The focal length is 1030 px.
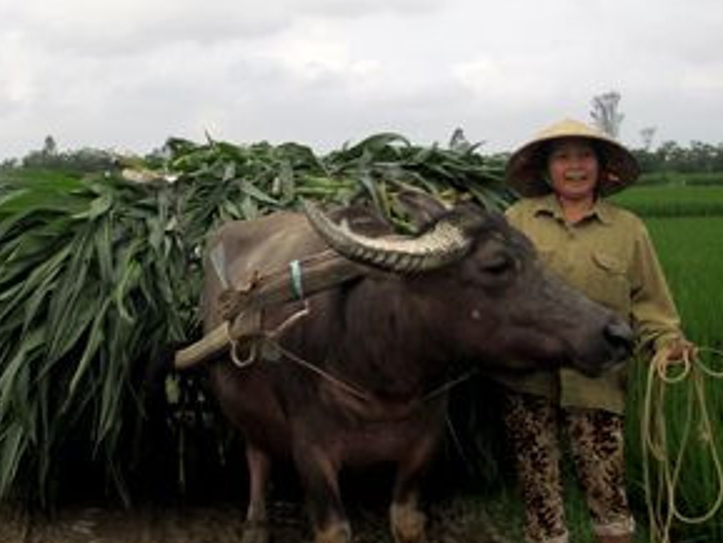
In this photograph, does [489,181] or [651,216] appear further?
[651,216]

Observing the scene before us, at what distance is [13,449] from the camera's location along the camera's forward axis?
4206mm

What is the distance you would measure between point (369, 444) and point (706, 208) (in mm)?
24818

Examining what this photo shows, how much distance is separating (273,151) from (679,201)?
24.3 metres

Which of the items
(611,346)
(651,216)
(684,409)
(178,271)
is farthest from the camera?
(651,216)

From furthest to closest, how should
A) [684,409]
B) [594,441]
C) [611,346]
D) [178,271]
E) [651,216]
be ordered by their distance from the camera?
[651,216]
[684,409]
[178,271]
[594,441]
[611,346]

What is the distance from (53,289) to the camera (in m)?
4.26

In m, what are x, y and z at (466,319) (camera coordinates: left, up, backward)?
(-0.31, -0.14, -3.16)

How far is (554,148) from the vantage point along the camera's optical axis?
3664mm

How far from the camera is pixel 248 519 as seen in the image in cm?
437

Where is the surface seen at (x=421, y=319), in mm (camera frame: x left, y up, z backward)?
(-182, -144, -3230)

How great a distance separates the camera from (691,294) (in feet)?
28.2

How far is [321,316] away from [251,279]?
27cm

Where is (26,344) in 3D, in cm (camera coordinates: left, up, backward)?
(136, -29, -415)

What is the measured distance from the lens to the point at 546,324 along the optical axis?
3.07 m

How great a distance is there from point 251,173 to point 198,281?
70cm

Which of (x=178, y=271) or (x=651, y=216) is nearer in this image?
(x=178, y=271)

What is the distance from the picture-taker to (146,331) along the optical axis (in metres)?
4.23

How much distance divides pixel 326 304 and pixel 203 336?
2.55 feet

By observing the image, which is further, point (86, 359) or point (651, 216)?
point (651, 216)

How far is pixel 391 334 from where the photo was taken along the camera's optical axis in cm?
330

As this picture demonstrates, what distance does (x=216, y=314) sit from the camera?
12.7 feet

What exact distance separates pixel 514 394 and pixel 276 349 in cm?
86
